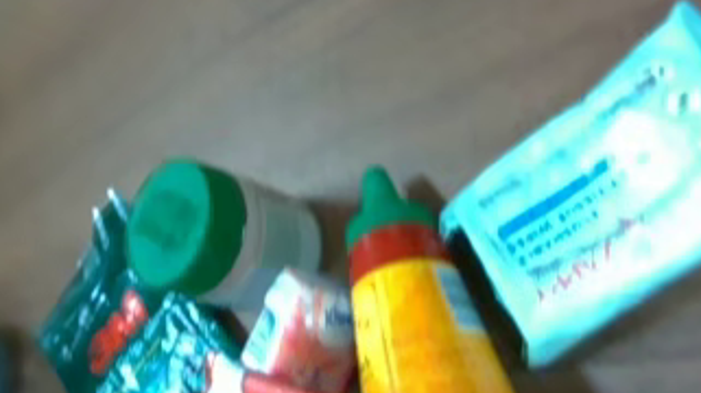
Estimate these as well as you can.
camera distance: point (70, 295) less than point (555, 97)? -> No.
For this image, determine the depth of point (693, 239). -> Estimated at 25.1 cm.
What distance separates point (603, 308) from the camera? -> Somewhere near 26.3 cm.
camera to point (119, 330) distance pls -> It's about 44.3 cm away.
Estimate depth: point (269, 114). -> Estimated at 43.4 cm.
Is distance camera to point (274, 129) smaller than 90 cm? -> Yes.
